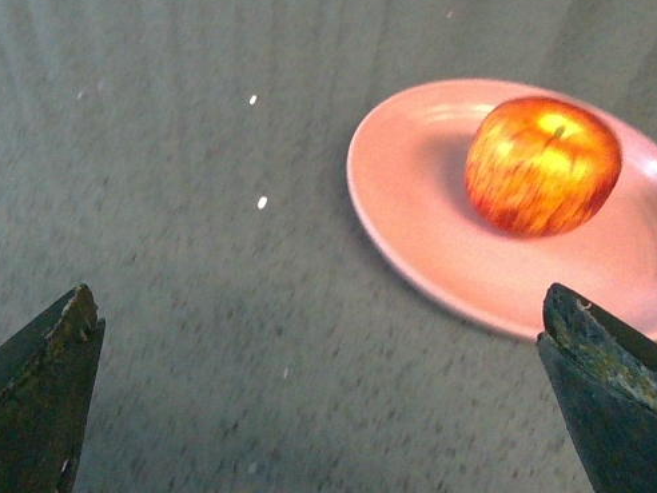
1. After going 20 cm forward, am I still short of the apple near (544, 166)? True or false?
false
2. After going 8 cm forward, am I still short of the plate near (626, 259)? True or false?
true
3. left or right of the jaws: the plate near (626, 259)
right
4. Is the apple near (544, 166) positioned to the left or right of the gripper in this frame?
right
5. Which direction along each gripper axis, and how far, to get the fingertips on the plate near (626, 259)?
right 18.4 cm; down 10.7 cm; forward 14.3 cm
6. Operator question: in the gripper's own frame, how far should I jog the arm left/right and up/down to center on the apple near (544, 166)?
right 12.3 cm; down 4.9 cm
